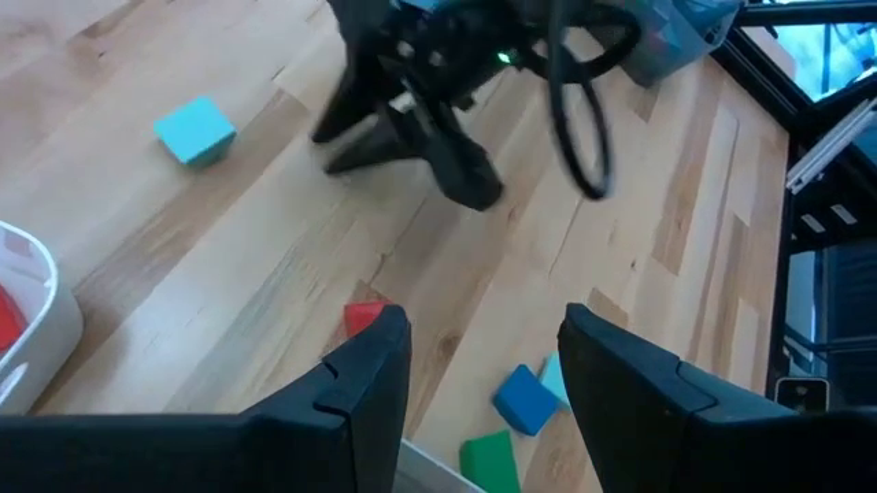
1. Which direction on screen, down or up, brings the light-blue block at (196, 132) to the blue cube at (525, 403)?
down
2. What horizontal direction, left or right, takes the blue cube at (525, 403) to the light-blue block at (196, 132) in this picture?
left
